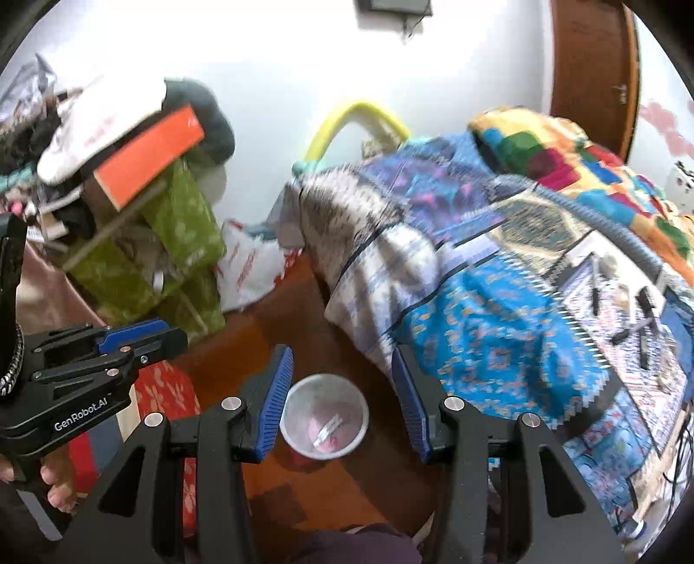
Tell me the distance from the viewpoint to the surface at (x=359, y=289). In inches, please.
~14.9 in.
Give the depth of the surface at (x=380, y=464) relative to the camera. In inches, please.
~21.5 in.
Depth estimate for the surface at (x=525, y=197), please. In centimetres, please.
~42.1 cm.
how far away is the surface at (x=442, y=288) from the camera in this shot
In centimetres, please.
~31.8 cm.
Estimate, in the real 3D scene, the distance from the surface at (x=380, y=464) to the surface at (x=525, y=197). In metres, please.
~0.686 m.
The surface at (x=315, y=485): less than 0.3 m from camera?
No.
